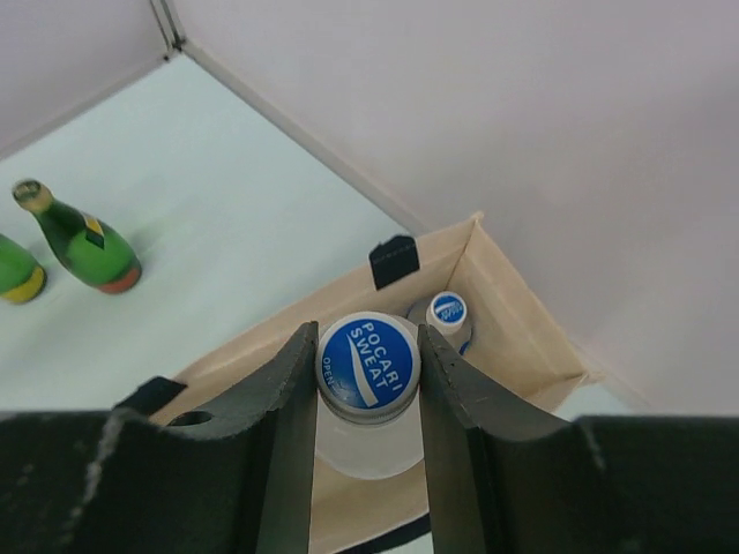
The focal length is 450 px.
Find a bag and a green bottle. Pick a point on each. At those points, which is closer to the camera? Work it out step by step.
Bag: at (520, 346), depth ≈ 33.8 cm
Green bottle: at (94, 253), depth ≈ 48.7 cm
Comparison: 33.8 < 48.7
Closer: bag
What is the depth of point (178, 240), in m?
0.60
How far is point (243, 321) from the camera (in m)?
0.56
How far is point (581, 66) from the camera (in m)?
0.32
